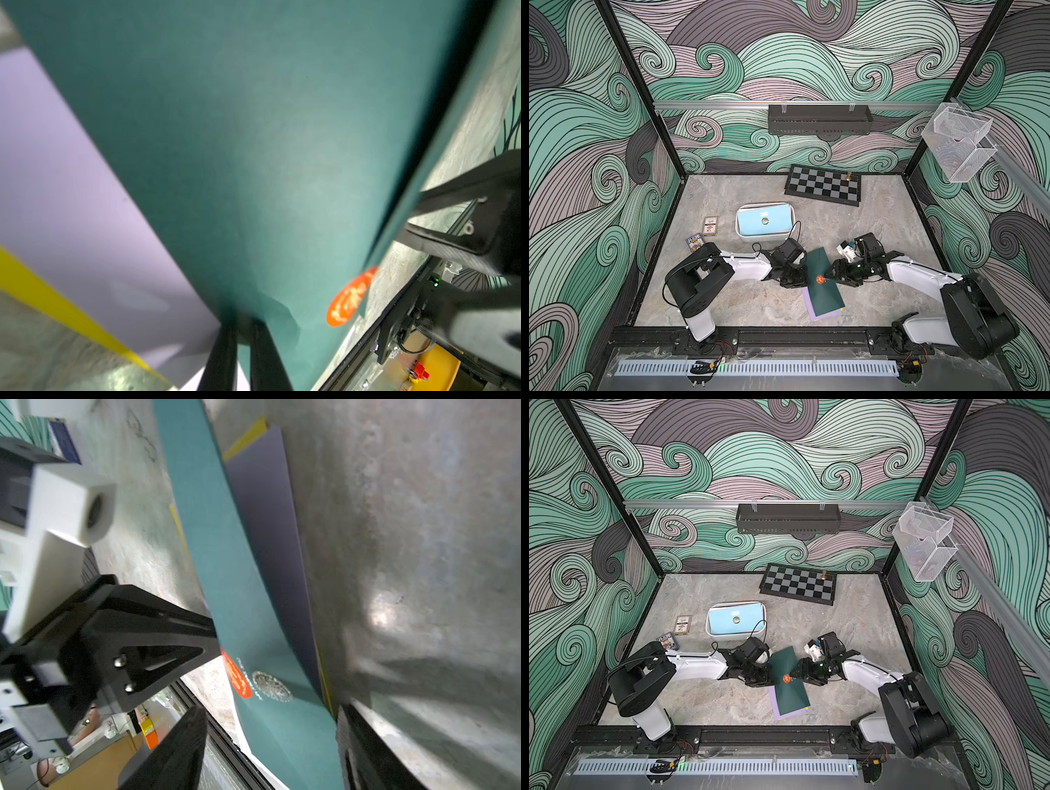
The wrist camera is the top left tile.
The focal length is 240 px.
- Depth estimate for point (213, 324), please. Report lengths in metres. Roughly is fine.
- 0.09 m
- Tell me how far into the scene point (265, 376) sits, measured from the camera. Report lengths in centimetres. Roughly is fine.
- 7 cm
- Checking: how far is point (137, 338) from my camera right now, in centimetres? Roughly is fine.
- 7 cm
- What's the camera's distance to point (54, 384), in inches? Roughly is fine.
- 2 in
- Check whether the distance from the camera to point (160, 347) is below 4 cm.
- no
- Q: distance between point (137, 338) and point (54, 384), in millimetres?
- 21 mm
